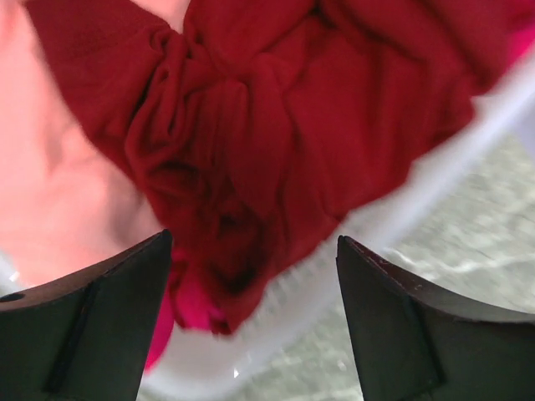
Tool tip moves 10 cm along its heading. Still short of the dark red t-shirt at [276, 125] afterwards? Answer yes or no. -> no
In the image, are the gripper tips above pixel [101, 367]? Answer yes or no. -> yes
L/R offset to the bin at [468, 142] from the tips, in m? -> 0.123 m right
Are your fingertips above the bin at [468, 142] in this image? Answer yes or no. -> no
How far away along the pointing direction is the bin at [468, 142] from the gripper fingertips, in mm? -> 67 mm
